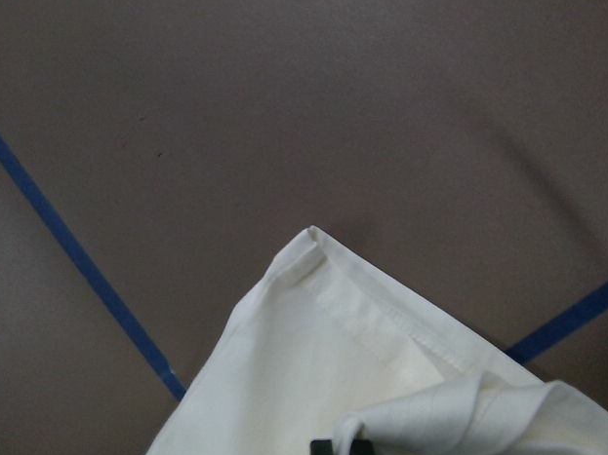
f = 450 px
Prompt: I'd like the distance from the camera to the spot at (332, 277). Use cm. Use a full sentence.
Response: Along the camera's viewing axis, the spot at (332, 277) is 22.2 cm out.

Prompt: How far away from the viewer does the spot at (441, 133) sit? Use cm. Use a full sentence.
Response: The scene depth at the spot at (441, 133) is 21.1 cm.

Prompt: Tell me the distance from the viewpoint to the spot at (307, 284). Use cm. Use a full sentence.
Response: The scene depth at the spot at (307, 284) is 22.5 cm.

